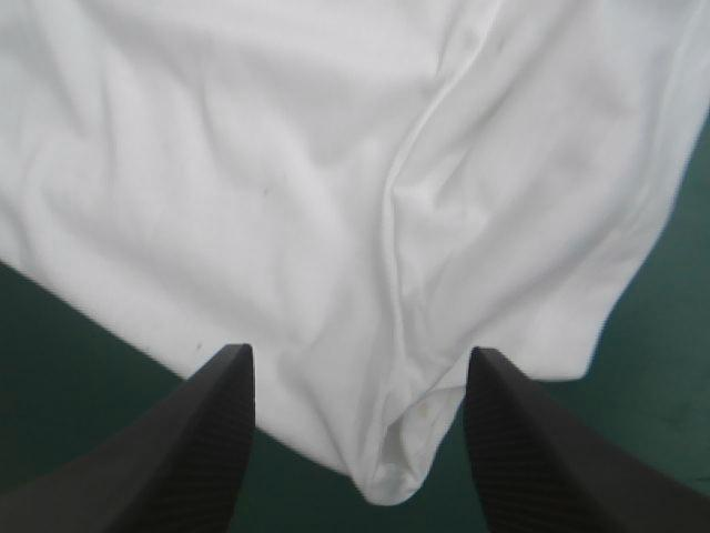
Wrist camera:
tool-frame up/down offset to the fabric located at (366, 189) (centimetres) = 1.3 up
end effector to the fabric located at (366, 189) axial (centimetres) = 11.8
